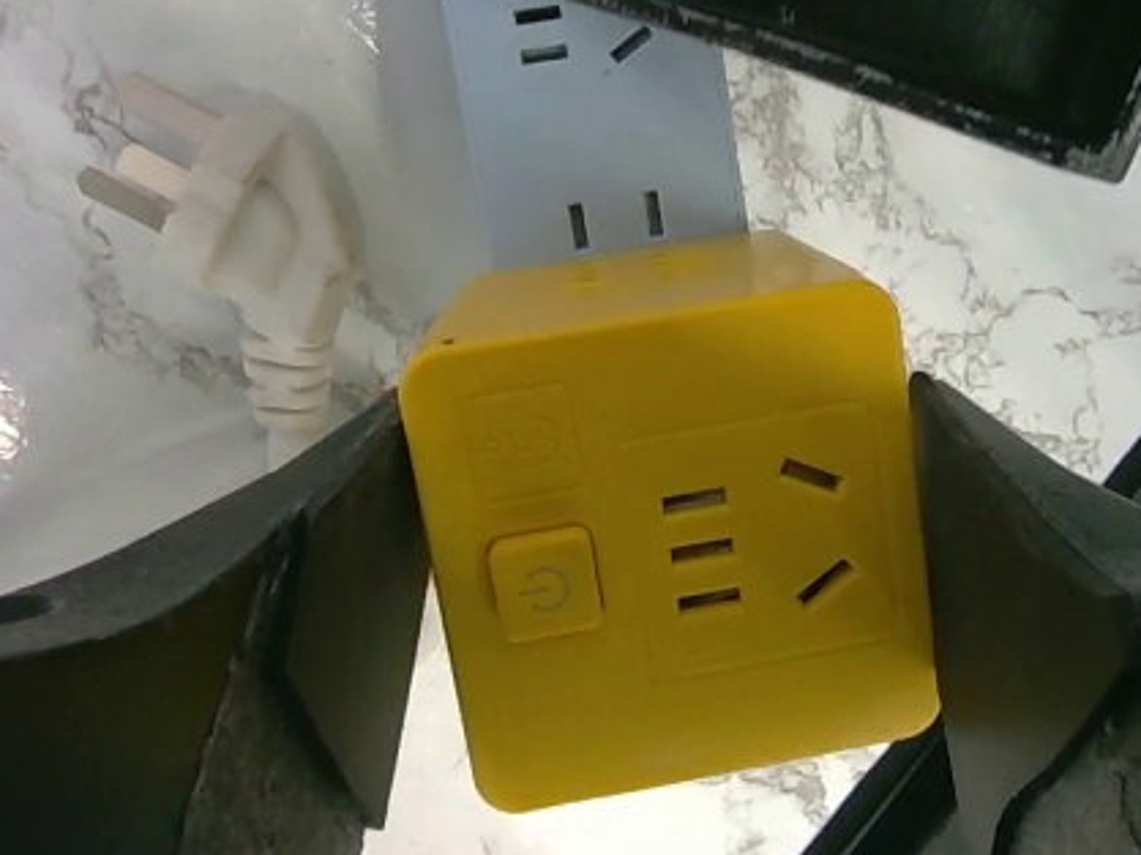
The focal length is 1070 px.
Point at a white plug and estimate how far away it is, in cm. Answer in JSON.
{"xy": [249, 228], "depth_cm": 18.0}
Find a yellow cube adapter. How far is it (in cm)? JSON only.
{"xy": [672, 517], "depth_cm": 12.4}
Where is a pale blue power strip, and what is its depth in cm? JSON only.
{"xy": [582, 132], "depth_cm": 17.6}
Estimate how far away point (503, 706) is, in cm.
12.5
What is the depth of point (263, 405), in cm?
20.0
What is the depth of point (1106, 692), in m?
0.078
